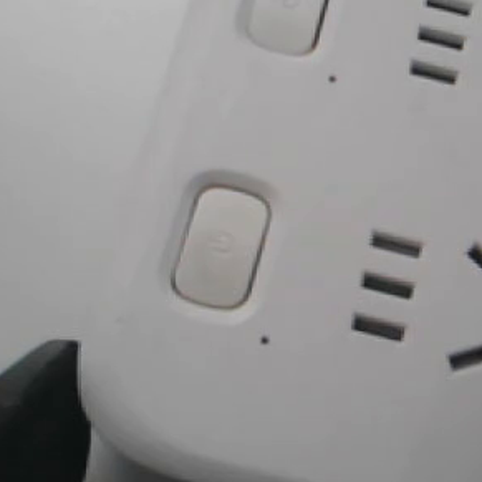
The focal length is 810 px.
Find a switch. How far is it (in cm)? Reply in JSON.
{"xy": [227, 224], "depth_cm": 11.1}
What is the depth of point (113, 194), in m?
0.15
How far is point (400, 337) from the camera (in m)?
0.11
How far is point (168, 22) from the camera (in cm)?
15.8
